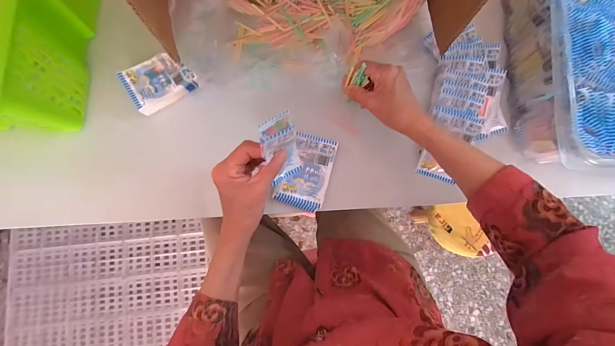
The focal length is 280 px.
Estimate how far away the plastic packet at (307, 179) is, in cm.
41.6
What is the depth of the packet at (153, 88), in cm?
42.1
